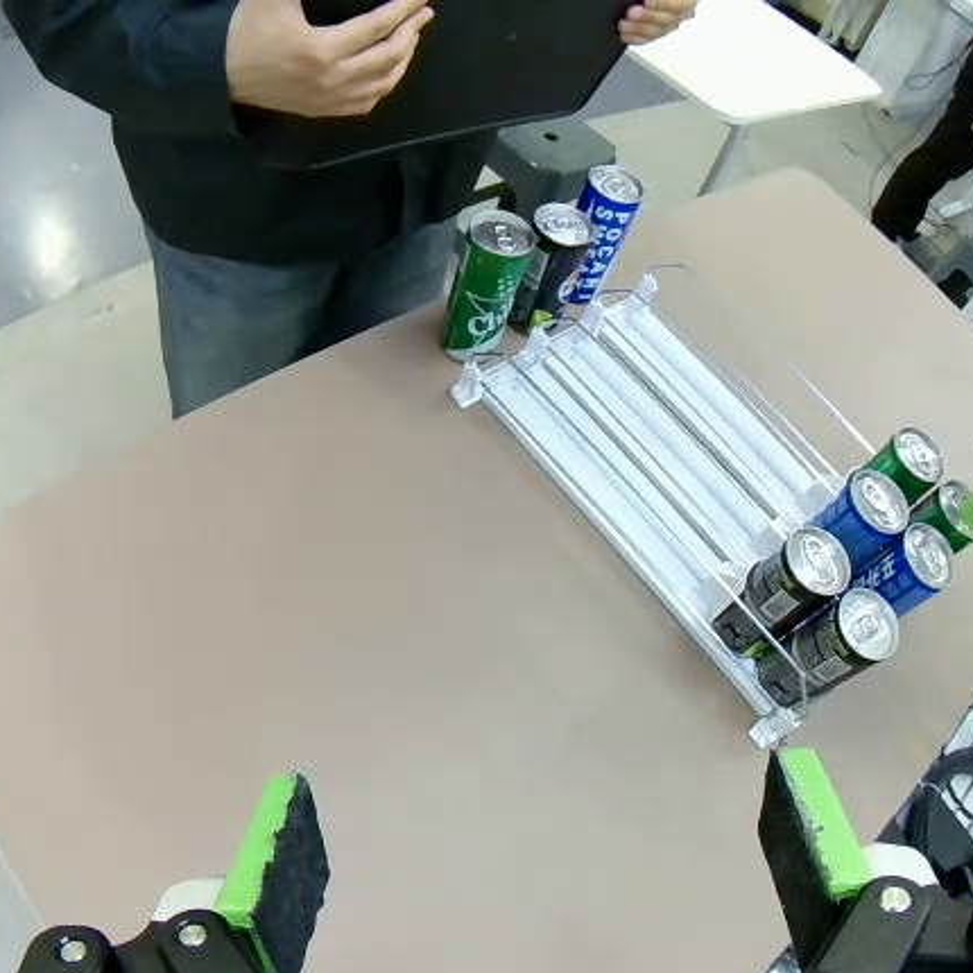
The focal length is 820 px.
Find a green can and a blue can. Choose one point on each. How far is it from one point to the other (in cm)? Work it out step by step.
Green can: at (503, 238), depth ≈ 59.4 cm
Blue can: at (612, 193), depth ≈ 64.4 cm
Gap in the image plane ≈ 11.4 cm
Depth gap = 64.4 − 59.4 = 5.0 cm
Distance = √(gap in the image plane² + depth gap²) = √(11.4² + 5.0²) = 12.4 cm
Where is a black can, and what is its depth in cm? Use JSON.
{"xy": [808, 571], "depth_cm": 51.7}
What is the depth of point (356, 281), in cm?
85.3
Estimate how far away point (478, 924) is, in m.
0.49
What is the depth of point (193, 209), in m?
0.64
